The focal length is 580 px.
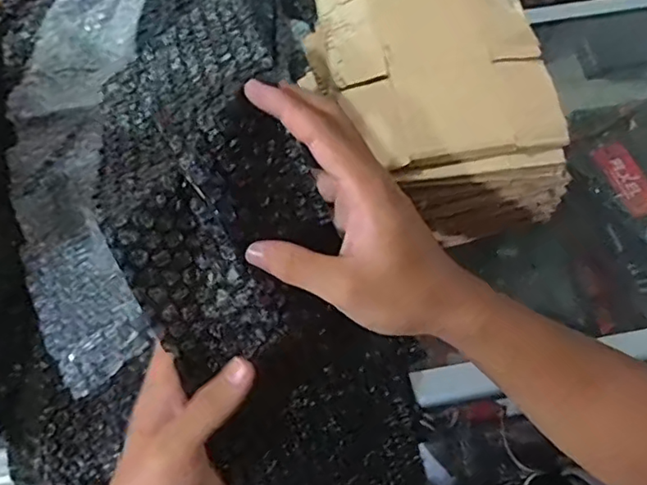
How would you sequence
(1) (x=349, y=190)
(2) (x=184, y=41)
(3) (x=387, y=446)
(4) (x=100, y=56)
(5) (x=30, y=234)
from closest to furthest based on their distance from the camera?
(1) (x=349, y=190) < (2) (x=184, y=41) < (3) (x=387, y=446) < (5) (x=30, y=234) < (4) (x=100, y=56)

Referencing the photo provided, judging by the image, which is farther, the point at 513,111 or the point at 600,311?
the point at 600,311

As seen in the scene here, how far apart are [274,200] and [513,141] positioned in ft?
0.590

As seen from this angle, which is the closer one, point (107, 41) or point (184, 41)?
point (184, 41)

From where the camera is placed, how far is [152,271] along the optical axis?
332 mm

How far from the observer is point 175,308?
0.340 meters

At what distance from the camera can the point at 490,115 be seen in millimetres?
417

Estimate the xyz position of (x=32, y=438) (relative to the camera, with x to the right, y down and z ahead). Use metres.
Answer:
(-0.223, 0.152, 0.463)

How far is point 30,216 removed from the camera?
1.743 feet

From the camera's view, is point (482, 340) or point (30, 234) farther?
point (30, 234)

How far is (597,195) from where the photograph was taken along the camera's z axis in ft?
2.196

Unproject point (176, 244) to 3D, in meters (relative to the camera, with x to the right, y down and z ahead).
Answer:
(-0.082, 0.002, 0.338)

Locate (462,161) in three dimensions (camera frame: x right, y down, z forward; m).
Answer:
(0.100, -0.057, 0.411)

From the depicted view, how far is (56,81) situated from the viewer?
57.8 centimetres

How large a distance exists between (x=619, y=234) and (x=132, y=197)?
0.555 meters

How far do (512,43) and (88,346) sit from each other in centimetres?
40.4

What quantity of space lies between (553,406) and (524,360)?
0.043 m

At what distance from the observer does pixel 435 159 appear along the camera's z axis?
410 mm

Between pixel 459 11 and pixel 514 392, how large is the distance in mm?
296

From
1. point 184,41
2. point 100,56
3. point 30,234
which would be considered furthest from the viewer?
point 100,56

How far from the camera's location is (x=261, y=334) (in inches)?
13.89

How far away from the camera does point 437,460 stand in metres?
1.132

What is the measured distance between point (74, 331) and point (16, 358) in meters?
0.052
